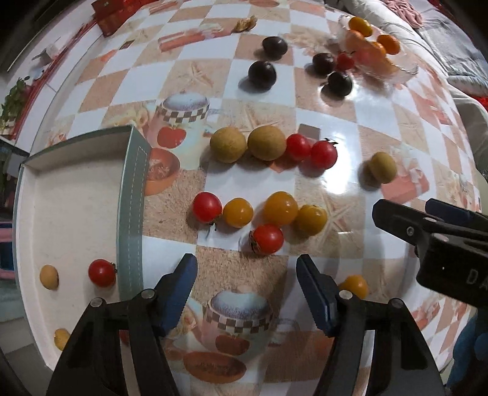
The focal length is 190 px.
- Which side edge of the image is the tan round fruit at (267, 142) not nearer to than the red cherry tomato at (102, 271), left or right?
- Left.
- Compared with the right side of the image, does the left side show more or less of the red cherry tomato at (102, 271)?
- More.
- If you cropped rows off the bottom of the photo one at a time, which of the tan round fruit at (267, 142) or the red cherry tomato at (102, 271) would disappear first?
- The red cherry tomato.
